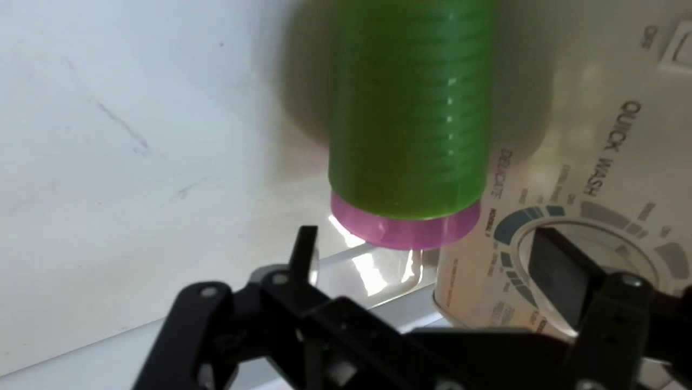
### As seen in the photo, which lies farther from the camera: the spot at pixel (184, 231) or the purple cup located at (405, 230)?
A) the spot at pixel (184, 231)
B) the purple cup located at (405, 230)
A

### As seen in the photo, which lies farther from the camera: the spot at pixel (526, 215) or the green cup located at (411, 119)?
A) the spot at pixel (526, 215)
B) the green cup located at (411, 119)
A

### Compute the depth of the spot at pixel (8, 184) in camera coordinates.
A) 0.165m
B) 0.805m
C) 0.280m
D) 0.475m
A

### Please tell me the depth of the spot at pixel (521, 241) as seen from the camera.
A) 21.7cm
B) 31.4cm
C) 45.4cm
A

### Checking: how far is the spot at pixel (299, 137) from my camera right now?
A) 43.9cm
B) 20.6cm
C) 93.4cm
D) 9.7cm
B

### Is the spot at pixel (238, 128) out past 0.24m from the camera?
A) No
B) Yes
A

